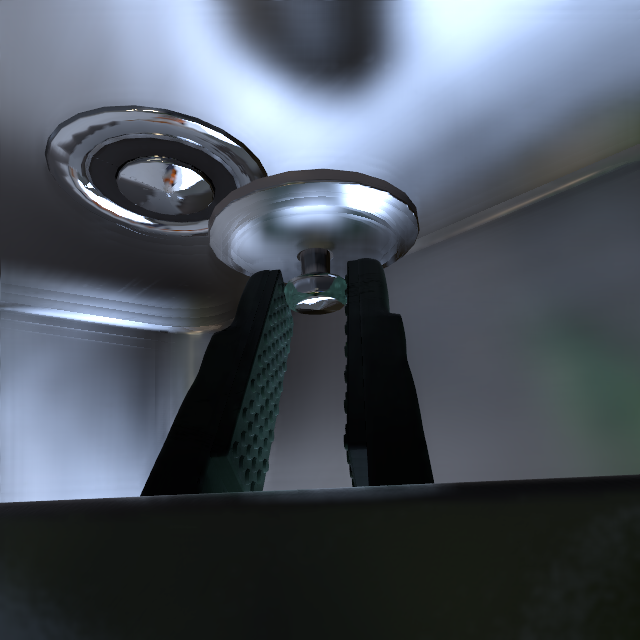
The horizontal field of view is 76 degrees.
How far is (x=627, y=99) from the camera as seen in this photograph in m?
0.15

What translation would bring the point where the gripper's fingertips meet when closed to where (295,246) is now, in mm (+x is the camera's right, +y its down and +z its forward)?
(-8, -6, -20)

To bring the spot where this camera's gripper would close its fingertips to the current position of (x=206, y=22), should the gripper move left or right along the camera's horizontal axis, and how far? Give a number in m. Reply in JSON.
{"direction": "left", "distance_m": 0.032}

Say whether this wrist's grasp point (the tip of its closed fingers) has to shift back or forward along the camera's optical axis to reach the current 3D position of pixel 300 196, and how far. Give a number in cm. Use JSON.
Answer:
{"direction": "back", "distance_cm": 4.1}

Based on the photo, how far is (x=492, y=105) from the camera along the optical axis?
5.85 inches

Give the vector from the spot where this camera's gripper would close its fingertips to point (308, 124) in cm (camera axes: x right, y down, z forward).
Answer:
(-0.5, -5.6, 0.7)

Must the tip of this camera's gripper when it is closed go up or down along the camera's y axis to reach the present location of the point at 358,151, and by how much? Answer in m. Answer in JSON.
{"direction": "up", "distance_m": 0.053}

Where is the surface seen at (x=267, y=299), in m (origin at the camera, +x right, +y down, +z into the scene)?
(-0.015, -0.006, 0.113)

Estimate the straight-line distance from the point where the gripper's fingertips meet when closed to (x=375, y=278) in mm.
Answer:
36

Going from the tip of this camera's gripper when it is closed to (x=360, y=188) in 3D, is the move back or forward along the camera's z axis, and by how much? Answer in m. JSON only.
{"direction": "back", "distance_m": 0.041}

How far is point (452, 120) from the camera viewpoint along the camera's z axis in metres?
0.15

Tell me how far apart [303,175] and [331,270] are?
0.05m

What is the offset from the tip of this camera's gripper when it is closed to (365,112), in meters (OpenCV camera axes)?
(0.016, -0.059, 0.003)

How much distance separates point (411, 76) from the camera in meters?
0.13

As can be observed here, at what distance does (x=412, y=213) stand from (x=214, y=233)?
0.193 feet

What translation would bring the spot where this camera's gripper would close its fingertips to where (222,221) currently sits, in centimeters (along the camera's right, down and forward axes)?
(-2.8, -1.1, -3.0)

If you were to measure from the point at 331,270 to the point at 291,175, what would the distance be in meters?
0.05

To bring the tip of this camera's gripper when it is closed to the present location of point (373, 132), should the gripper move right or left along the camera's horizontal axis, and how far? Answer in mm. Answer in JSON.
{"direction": "right", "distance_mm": 20}

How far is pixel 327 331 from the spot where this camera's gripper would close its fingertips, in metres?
0.16

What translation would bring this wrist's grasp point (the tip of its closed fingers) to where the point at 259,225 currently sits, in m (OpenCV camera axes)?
(-0.018, -0.010, -0.031)
